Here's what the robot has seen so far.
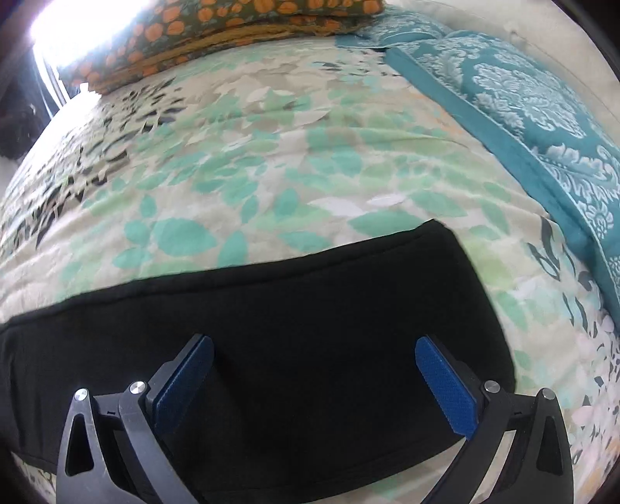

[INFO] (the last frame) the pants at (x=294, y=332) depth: 12.4 cm
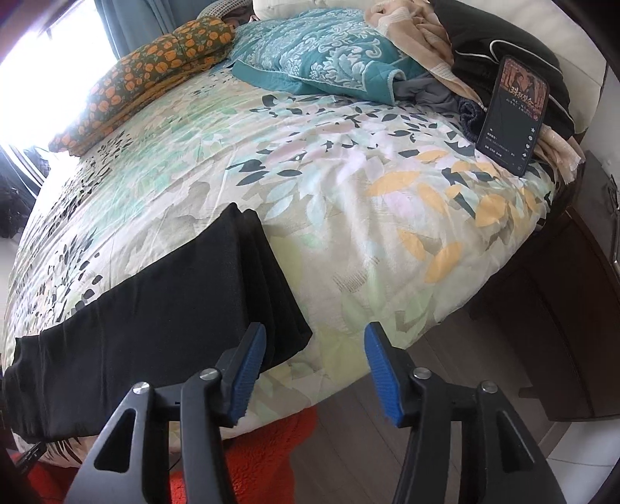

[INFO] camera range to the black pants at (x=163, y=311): 17.1 cm
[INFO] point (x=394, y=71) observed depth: 22.5 cm
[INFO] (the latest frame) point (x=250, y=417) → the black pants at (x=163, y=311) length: 11.4 cm
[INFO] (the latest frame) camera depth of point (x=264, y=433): 19.4 cm
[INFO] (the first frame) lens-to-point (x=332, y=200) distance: 16.7 cm
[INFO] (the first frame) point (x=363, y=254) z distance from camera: 14.3 cm
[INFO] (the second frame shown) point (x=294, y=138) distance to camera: 27.5 cm
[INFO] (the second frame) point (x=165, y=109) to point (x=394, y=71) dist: 71.4 cm
